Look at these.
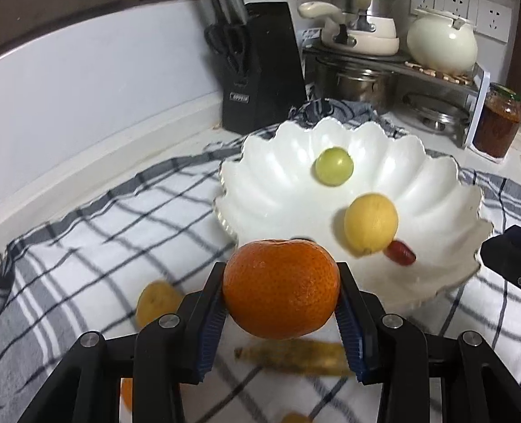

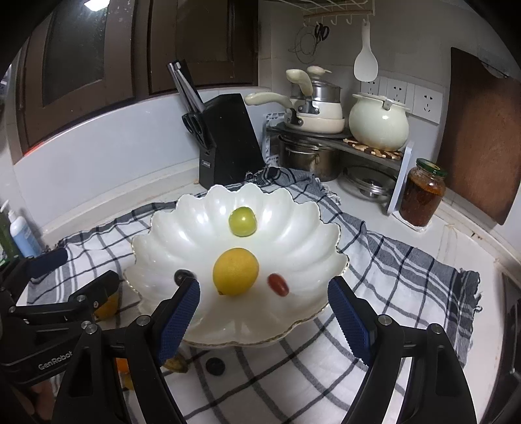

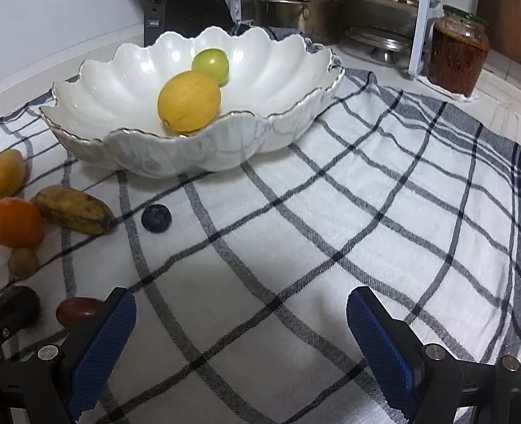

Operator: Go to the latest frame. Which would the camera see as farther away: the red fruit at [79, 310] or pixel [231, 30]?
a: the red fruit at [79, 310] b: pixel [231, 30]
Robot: b: pixel [231, 30]
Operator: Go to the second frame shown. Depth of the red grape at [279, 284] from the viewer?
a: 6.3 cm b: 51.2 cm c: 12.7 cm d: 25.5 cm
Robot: d: 25.5 cm
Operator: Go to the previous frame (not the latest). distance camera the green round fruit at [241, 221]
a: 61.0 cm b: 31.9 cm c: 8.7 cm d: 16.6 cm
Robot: b: 31.9 cm
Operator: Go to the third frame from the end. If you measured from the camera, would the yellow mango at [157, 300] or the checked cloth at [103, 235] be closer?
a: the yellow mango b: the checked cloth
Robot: a: the yellow mango
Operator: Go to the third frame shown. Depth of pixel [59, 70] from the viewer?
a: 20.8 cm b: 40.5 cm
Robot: b: 40.5 cm
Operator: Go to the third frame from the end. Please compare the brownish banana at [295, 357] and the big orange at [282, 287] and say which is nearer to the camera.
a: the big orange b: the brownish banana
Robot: a: the big orange
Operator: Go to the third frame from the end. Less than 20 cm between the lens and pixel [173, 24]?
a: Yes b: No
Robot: b: No
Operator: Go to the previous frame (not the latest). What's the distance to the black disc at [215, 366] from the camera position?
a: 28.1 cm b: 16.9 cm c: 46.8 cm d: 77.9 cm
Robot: b: 16.9 cm
